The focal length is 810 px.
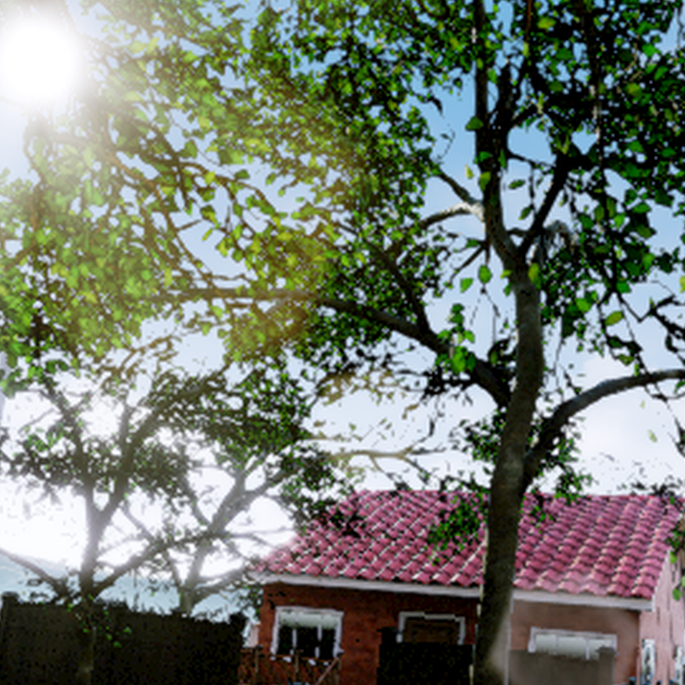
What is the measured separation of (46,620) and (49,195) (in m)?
12.9

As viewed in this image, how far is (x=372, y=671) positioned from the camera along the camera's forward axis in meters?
18.9

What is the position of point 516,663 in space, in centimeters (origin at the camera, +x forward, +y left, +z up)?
(1208, -282, -522)

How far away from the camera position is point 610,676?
36.9ft

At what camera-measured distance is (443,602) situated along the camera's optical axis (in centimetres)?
1873

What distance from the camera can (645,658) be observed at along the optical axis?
56.3 ft

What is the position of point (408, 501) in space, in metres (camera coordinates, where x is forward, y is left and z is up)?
(24.44, -2.09, -5.06)

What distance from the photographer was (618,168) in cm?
538

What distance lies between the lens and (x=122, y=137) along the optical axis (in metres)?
7.35

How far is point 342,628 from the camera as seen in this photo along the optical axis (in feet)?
64.9

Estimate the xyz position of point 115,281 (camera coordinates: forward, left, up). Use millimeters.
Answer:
(7791, 1943, 410)

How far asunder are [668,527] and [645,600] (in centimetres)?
398

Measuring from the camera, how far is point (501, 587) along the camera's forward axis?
400 inches

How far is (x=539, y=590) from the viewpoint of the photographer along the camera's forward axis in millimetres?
17369
